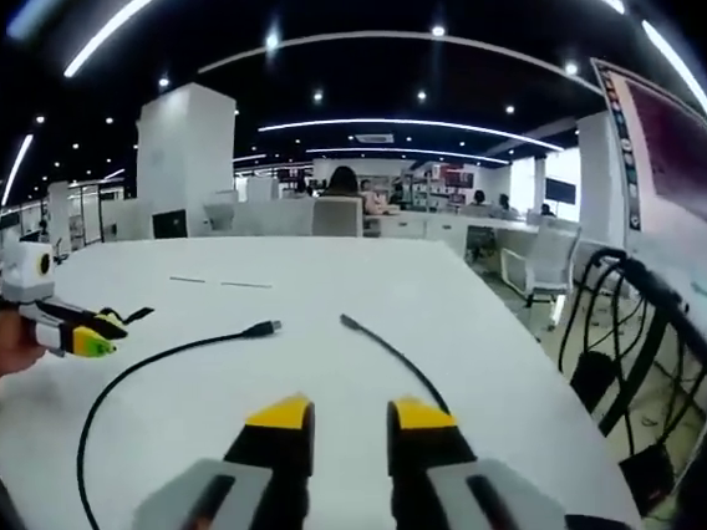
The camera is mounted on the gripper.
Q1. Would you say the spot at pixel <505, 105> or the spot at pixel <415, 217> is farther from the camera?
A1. the spot at pixel <505, 105>

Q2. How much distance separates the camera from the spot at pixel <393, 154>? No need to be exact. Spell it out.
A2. five hundred four centimetres

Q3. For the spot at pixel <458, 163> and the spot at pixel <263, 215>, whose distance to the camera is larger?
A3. the spot at pixel <458, 163>

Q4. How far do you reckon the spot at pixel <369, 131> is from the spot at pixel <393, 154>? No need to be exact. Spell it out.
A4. seventy-one centimetres

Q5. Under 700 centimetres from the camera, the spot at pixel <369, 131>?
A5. yes

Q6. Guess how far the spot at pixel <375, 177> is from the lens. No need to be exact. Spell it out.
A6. five hundred nineteen centimetres

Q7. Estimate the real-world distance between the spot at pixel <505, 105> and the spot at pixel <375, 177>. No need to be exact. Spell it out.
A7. three hundred centimetres

